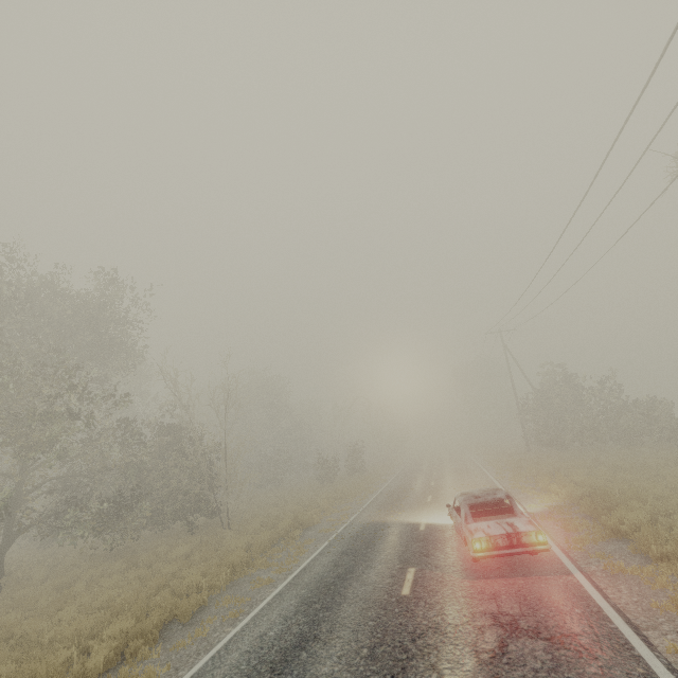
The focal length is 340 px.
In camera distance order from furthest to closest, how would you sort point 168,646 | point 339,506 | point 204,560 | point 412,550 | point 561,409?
point 561,409 > point 339,506 > point 204,560 > point 412,550 > point 168,646

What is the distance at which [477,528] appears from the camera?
27.2ft

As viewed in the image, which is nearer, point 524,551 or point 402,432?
point 524,551

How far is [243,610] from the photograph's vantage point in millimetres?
8406

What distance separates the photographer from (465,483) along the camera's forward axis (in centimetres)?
2012

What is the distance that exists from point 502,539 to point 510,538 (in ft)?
0.54

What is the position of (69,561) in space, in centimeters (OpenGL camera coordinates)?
(-1342, -1110, -1688)

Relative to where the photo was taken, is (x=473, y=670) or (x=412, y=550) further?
(x=412, y=550)

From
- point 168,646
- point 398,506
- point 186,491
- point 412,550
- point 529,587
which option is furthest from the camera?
point 186,491

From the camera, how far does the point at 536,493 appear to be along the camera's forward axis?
15719 mm

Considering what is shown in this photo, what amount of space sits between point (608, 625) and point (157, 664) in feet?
27.4

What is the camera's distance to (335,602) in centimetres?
766

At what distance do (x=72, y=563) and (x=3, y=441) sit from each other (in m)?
6.67

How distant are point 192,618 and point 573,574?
918 centimetres

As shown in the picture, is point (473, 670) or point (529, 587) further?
point (529, 587)

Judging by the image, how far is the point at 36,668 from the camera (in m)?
5.91

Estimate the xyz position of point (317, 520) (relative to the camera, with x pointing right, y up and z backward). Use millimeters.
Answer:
(-1139, -9530, -17781)

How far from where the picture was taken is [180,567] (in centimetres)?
1247

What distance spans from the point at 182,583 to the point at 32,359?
41.0ft
